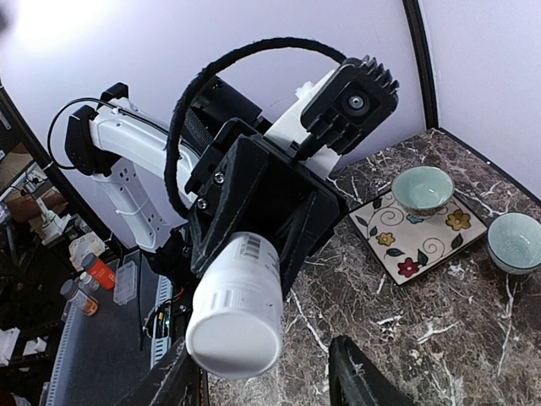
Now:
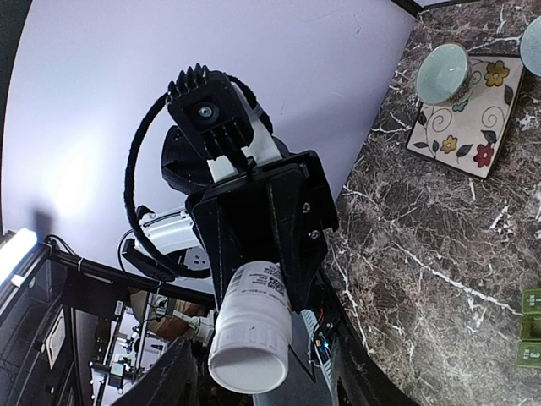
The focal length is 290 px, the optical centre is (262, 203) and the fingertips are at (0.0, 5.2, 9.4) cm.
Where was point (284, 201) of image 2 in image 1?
[318, 219]
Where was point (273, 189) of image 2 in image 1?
[316, 200]
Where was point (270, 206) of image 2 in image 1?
[304, 210]
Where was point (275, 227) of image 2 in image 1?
[301, 231]
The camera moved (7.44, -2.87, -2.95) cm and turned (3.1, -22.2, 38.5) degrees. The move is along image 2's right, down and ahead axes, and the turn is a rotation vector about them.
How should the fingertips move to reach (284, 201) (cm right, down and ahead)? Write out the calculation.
Match in image 1: (318, 219)
Lens distortion: small
Corrected for the turn = (318, 219) rotated by (-3.1, 22.2, -38.5) degrees = (445, 152)
Parallax in x = 445 − 284 = 161 px
Pixels from centre = 445 − 262 = 183 px
Depth = (focal length × move right − pixels from centre × move ahead) / parallax = (290 × 7.44 − 183 × (-2.95)) / 161 = (2157.6 − (-539.85)) / 161 = 2697.45 / 161 = 16.8 cm
Right of the camera = (x − centre x) × depth / focal length = (284 − 262) × 16.8 / 290 = 1.3 cm
Down from the camera = (y − centre y) × depth / focal length = (201 − 203) × 16.8 / 290 = -0.1 cm
From the fingertips = (right, down, depth) − fingertips = (1.3, -0.1, 16.8) − (0.0, 5.2, 9.4) = (1.3, -5.3, 7.4) cm
Is that point where the fingertips would close? no
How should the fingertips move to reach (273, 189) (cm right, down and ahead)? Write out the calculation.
Match in image 1: (316, 200)
Lens distortion: small
Corrected for the turn = (316, 200) rotated by (-3.1, 22.2, -38.5) degrees = (427, 137)
Parallax in x = 427 − 273 = 154 px
Pixels from centre = 427 − 262 = 165 px
Depth = (focal length × move right − pixels from centre × move ahead) / parallax = (290 × 7.44 − 165 × (-2.95)) / 154 = (2157.6 − (-486.75)) / 154 = 2644.35 / 154 = 17.2 cm
Right of the camera = (x − centre x) × depth / focal length = (273 − 262) × 17.2 / 290 = 0.7 cm
Down from the camera = (y − centre y) × depth / focal length = (189 − 203) × 17.2 / 290 = -0.8 cm
From the fingertips = (right, down, depth) − fingertips = (0.7, -0.8, 17.2) − (0.0, 5.2, 9.4) = (0.7, -6.0, 7.8) cm
Is that point where the fingertips would close? no
